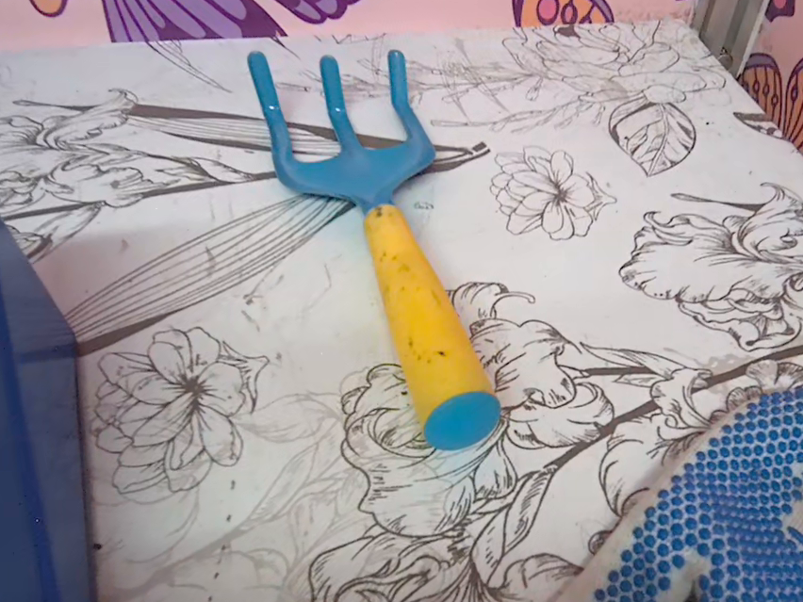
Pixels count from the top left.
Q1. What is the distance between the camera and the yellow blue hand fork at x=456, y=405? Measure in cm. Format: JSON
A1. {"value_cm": 19.1}

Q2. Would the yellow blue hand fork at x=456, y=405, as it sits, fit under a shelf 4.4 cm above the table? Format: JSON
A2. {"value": true}

